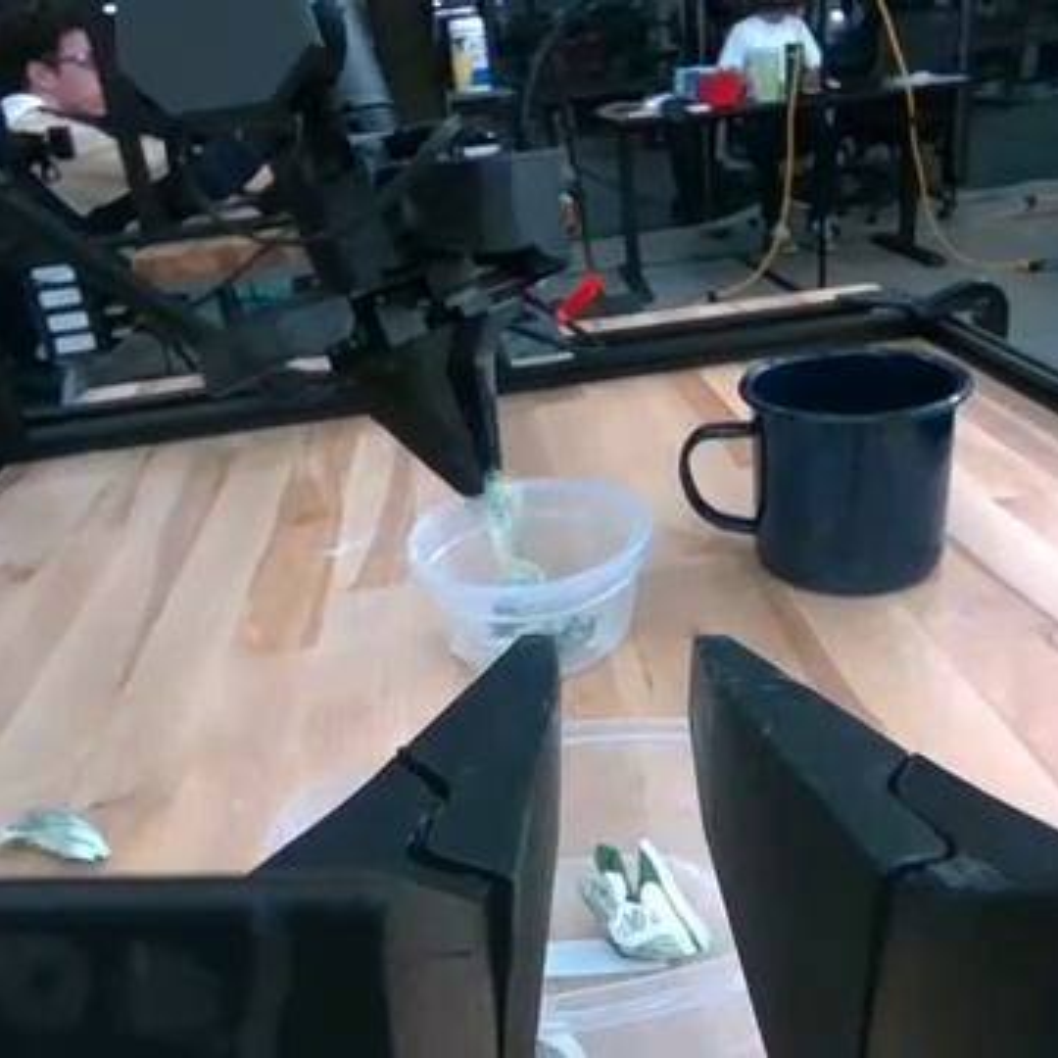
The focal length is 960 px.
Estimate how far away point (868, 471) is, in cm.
40.6
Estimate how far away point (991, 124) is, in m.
4.201
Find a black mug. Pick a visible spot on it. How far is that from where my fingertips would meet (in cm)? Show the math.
Where the fingertips would meet: at (647, 692), depth ≈ 10.9 cm
Black mug: at (824, 439), depth ≈ 40.4 cm
Forward = object depth - fingertip depth = 40.4 - 10.9 = 29.5 cm
Right of the fingertips ≈ 10.3 cm
Down from the fingertips ≈ -5.7 cm
Distance = √(forward² + right² + down²) = √(29.5² + 10.3² + (-5.7)²) = 31.8 cm
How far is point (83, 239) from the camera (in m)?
0.684
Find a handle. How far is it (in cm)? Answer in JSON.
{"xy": [724, 430], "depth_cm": 45.5}
